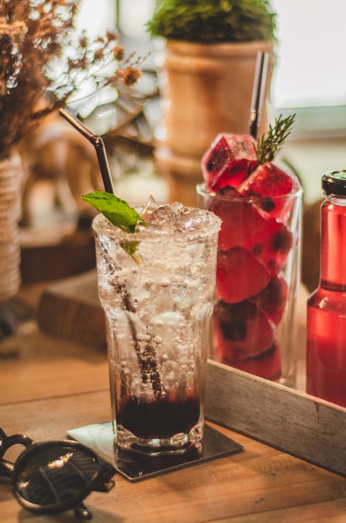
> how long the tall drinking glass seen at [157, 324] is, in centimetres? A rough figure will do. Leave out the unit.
16
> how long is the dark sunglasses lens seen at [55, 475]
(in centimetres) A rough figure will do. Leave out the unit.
5
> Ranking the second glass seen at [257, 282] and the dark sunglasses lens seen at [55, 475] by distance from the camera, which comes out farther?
second glass
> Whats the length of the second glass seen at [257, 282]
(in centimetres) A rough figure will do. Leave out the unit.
13
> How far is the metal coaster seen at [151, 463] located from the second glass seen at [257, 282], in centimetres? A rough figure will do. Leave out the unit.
15
